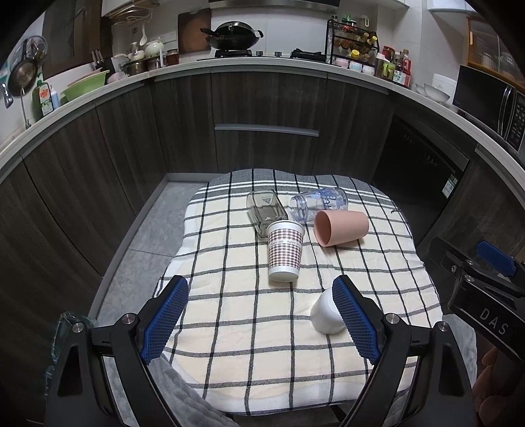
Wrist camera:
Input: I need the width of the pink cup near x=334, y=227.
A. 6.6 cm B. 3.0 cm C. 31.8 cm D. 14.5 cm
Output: A
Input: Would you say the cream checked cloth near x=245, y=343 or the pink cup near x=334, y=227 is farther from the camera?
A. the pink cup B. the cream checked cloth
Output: A
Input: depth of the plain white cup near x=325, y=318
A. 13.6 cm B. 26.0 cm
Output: B
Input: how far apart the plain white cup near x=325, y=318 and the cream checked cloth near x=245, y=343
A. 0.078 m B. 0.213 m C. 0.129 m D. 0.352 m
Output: C
